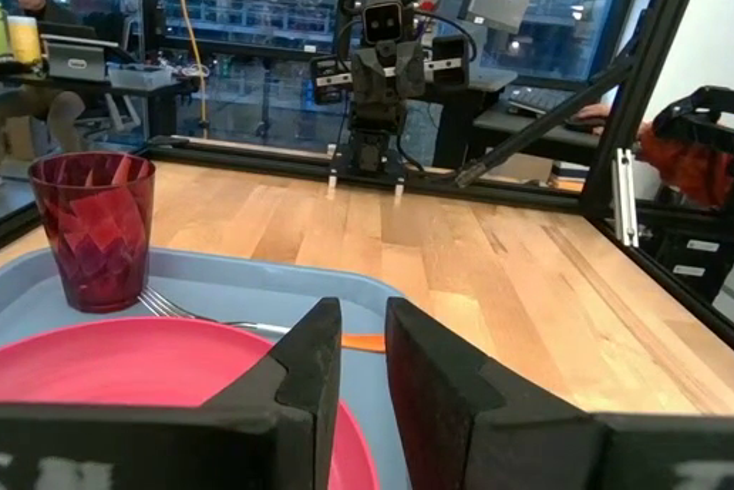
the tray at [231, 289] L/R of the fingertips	left
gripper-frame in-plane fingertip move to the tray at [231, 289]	9.1 centimetres left, 13.2 centimetres down
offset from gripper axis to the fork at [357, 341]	2.0 centimetres right, 14.6 centimetres down
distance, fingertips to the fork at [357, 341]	26.4 centimetres
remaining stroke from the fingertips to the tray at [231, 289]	28.2 centimetres
